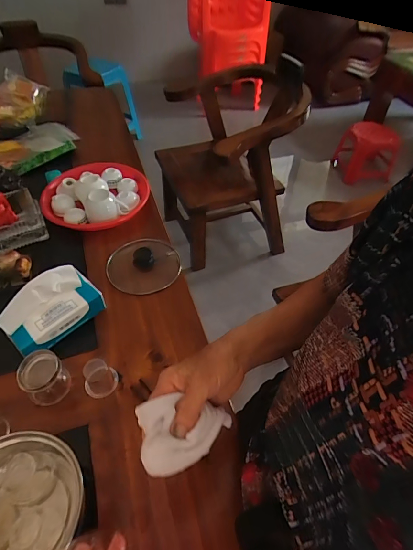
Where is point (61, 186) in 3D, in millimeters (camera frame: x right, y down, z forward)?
(-348, -214, 843)

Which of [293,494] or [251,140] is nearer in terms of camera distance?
[293,494]

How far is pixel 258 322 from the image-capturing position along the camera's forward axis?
385 millimetres

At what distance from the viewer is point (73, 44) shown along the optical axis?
4.902ft

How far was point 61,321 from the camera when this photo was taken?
59.2cm

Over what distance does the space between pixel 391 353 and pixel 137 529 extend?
1.371 feet

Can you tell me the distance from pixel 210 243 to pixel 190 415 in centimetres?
138.3

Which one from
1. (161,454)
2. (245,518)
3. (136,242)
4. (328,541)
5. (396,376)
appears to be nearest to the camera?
(396,376)

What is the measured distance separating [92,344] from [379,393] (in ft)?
1.810

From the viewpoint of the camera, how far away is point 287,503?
32.3 centimetres

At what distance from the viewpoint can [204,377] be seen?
1.087 feet

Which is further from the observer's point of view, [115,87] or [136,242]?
[115,87]

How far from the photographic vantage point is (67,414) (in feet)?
1.861

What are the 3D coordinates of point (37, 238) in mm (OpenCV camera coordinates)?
(-373, -80, 773)

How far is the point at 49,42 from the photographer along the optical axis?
5.075ft

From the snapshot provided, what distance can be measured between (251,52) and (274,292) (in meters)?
1.914

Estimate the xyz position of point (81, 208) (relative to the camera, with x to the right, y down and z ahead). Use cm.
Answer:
(-30.0, -16.0, 84.1)

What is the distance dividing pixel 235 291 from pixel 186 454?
50.98 inches

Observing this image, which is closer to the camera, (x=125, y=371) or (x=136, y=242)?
(x=125, y=371)

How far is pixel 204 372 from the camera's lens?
33.4 cm

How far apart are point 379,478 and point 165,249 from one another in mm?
581

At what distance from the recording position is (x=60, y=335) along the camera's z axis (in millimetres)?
599

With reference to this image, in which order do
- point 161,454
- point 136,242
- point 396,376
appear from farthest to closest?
point 136,242 > point 161,454 > point 396,376
